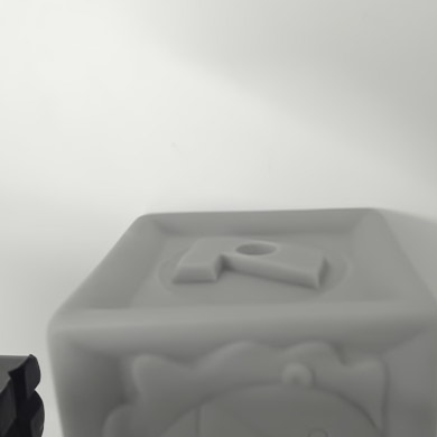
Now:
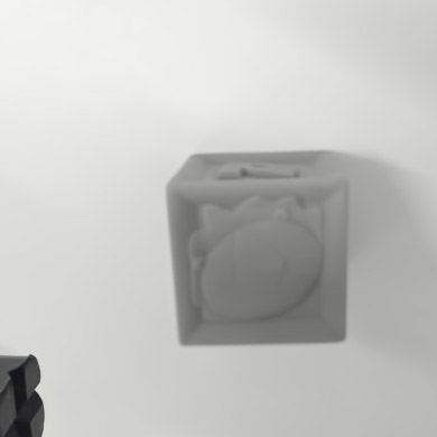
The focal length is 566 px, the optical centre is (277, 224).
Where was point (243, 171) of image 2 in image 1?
[224, 264]
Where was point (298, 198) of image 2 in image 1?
[334, 345]
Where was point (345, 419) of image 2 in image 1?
out of view
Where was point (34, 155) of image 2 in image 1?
out of view
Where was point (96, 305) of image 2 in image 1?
out of view
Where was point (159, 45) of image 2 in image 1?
[81, 29]
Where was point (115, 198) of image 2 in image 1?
[18, 287]
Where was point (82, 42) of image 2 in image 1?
out of view
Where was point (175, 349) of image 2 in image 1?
out of view
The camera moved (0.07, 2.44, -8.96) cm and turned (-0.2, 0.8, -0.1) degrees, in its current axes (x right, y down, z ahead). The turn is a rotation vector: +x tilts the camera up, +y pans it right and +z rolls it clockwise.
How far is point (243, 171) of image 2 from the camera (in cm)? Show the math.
Same point in image 1: (224, 264)
Lens distortion: small
Without the rotation = (224, 264) rotated by (0.2, -0.8, 0.1) degrees = (216, 262)
Disparity in y = 262 - 171 = 91 px
Pixels from centre = 262 - 224 = 38 px
Depth = (focal length * move down - pixels from centre * move ahead) / disparity = (566 * 2.44 - 38 * (-8.96)) / 91 = (1381.04 - (-340.48)) / 91 = 1721.52 / 91 = 18.9 cm
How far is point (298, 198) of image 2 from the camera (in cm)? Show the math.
Same point in image 1: (334, 345)
Lens distortion: small
Without the rotation = (334, 345) rotated by (0.2, -0.8, 0.1) degrees = (326, 343)
Disparity in y = 343 - 198 = 145 px
Pixels from centre = 343 - 224 = 119 px
Depth = (focal length * move down - pixels from centre * move ahead) / disparity = (566 * 2.44 - 119 * (-8.96)) / 145 = (1381.04 - (-1066.24)) / 145 = 2447.28 / 145 = 16.9 cm
